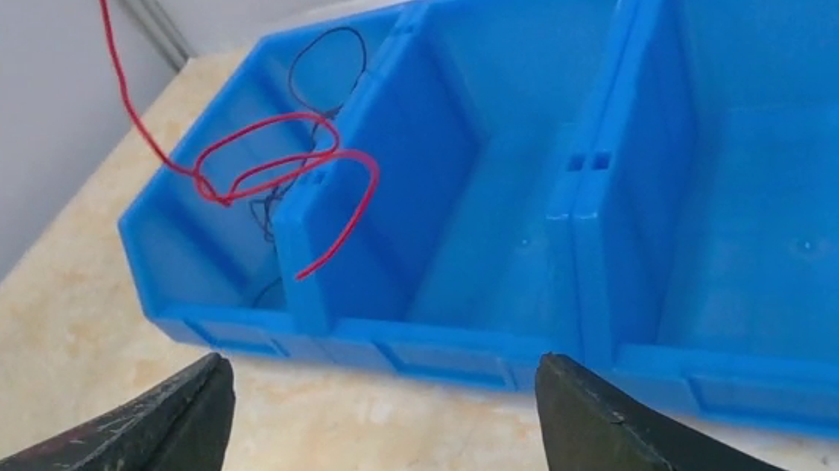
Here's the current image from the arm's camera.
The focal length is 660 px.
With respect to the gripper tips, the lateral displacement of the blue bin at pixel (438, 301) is 2.6 cm to the right.
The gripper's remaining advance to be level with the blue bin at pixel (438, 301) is 17.3 cm.
